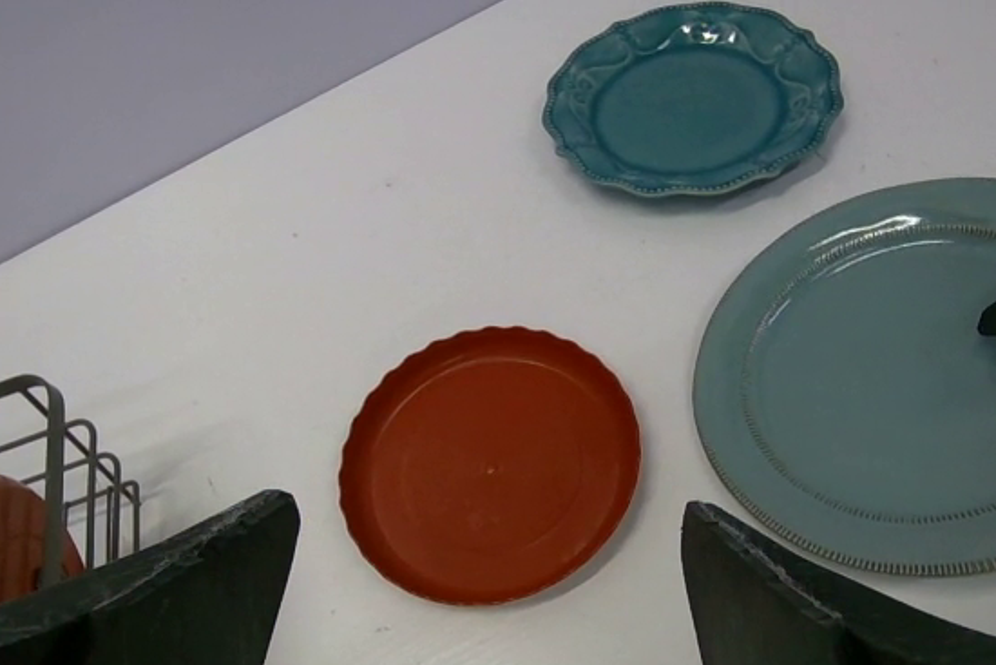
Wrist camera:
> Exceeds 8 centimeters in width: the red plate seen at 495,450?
yes
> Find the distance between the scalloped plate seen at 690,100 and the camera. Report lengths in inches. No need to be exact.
21 inches
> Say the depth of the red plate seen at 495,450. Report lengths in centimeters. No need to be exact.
42 centimeters
